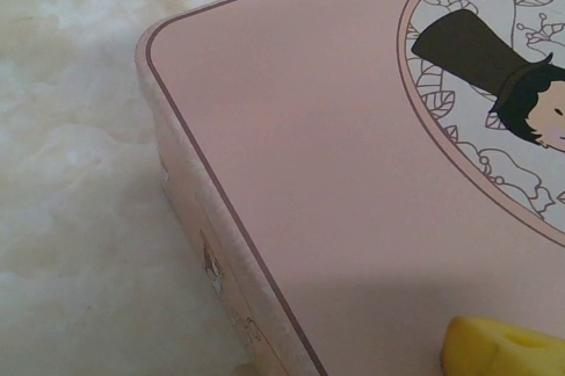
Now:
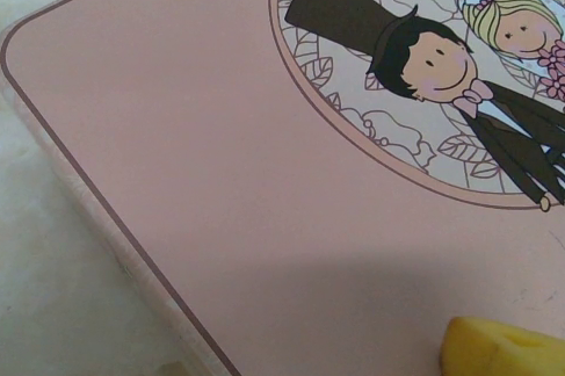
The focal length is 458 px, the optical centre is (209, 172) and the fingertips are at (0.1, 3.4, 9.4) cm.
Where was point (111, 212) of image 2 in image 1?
[225, 199]
